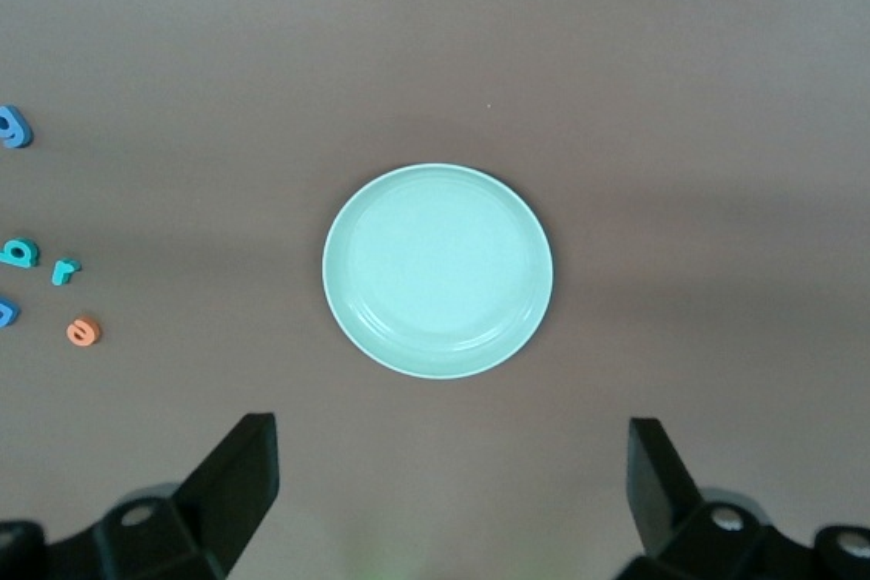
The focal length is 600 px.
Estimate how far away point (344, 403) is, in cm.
58.0
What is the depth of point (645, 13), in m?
0.477
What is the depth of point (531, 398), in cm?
57.4
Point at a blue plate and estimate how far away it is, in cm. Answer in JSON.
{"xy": [437, 258], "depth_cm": 53.3}
